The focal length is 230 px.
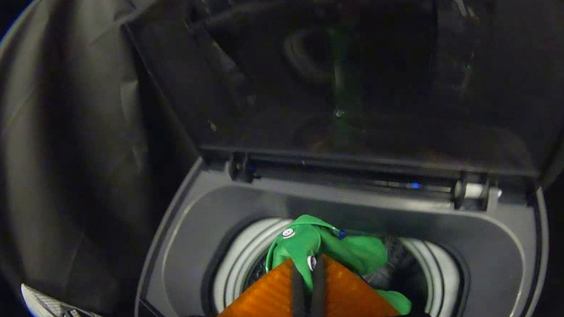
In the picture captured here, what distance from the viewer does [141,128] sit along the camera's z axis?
55.1cm

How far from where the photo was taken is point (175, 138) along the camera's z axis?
656mm

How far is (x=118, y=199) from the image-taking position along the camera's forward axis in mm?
516

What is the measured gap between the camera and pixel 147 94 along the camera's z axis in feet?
1.767

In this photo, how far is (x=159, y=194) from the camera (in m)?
0.632

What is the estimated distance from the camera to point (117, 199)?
0.514 metres

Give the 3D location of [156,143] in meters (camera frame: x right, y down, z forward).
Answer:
(-0.370, -0.050, 0.604)

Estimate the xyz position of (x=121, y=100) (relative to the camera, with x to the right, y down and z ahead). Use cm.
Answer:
(-43.0, -17.5, 48.0)

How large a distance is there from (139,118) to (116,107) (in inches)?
3.21

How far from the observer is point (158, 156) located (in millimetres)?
617

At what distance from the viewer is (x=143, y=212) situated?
58.3 cm

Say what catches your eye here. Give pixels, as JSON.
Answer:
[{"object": "drum", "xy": [442, 291]}, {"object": "green garment", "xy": [338, 251]}, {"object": "black cloth wall", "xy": [58, 136]}, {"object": "washing machine lid", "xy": [345, 57]}]
